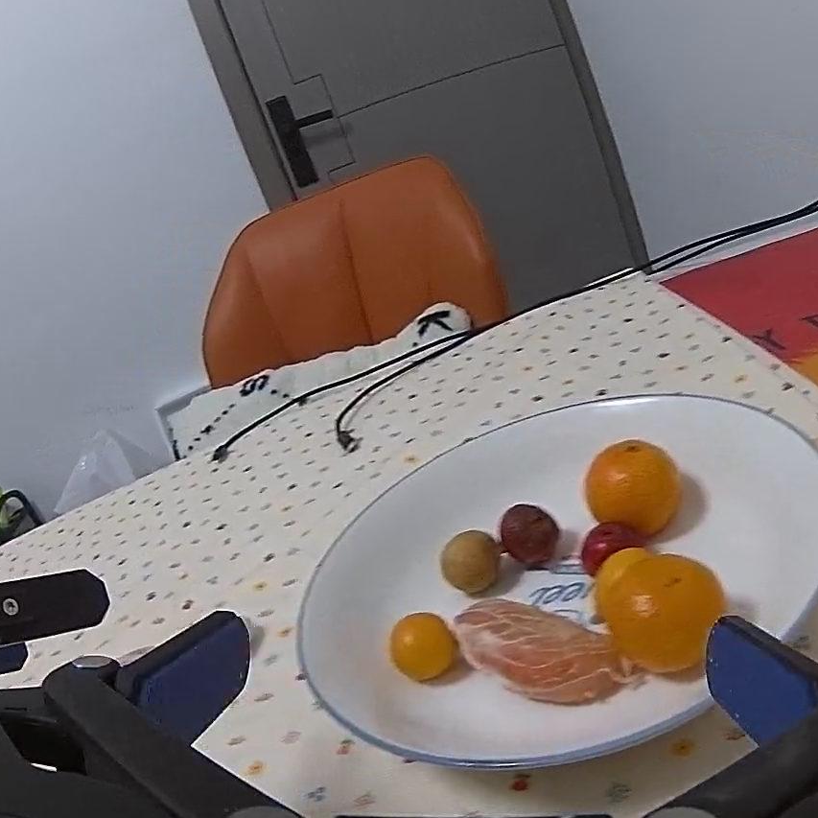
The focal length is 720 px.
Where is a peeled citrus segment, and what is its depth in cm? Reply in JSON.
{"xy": [545, 658], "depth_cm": 22.4}
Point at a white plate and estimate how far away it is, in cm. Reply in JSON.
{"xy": [789, 448], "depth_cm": 25.7}
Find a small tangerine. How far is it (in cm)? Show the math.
Pixel: (422, 645)
Edges: (406, 616), (438, 679)
Apparent size = sqrt((438 - 406)^2 + (679 - 616)^2) = 71 px
Real size ≈ 2.6 cm
Distance from the camera = focal length * real size / apparent size = 720 * 2.6 / 71 = 26.4 cm
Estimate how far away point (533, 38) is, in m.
1.596
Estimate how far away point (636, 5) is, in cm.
125.7
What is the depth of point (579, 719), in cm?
21.8
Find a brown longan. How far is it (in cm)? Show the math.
Pixel: (469, 560)
Edges: (449, 539), (494, 584)
Apparent size = sqrt((494 - 449)^2 + (584 - 539)^2) = 64 px
Real size ≈ 2.6 cm
Distance from the camera = focal length * real size / apparent size = 720 * 2.6 / 64 = 29.2 cm
